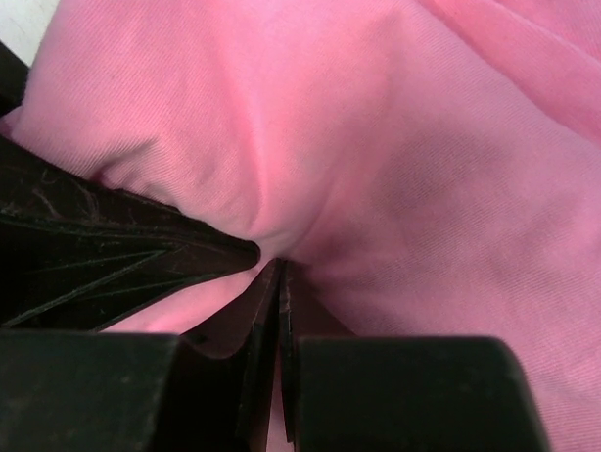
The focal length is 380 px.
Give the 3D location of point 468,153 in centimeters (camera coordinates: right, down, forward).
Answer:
(4.6, -2.0, 10.5)

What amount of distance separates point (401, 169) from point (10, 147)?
0.098 m

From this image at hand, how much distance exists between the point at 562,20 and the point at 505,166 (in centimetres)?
4.3

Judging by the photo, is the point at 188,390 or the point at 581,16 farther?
the point at 581,16

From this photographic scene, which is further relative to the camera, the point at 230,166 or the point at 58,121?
the point at 230,166

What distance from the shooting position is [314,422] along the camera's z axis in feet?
0.100

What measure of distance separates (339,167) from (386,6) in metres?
0.046

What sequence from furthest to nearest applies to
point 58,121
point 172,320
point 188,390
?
point 172,320 > point 58,121 > point 188,390

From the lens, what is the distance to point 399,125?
0.111m

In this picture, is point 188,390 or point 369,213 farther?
point 369,213

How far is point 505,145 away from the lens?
0.103 metres

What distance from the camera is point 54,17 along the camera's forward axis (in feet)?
0.301

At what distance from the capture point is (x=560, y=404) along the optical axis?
99 mm

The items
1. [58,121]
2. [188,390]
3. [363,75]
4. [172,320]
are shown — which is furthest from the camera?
[172,320]

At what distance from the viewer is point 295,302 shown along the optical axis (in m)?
0.101

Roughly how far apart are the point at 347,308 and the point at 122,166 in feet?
0.262

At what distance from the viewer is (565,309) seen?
0.099m

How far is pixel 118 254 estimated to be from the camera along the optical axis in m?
0.112

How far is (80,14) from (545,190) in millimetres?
125

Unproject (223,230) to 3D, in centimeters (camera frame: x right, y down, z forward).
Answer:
(-2.5, 0.2, 12.7)

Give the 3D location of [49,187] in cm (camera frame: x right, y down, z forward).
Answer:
(-5.7, -0.9, 8.6)

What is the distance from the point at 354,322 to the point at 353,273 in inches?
0.62

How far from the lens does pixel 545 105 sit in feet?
0.352
